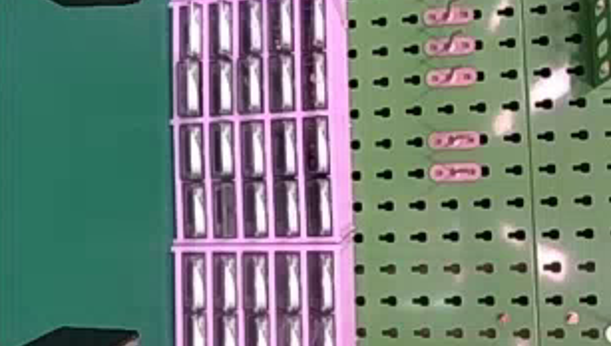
<question>Which sits further from the lens, the spot at <28, 140> or the spot at <434, 205>?</question>
<answer>The spot at <434, 205></answer>
<question>Estimate how far from the lens the spot at <538, 118> is. Roughly is fine.</question>
<answer>62 centimeters</answer>
<question>the depth at the spot at <267, 66>? Roughly is fine.</question>
<answer>56 centimeters</answer>
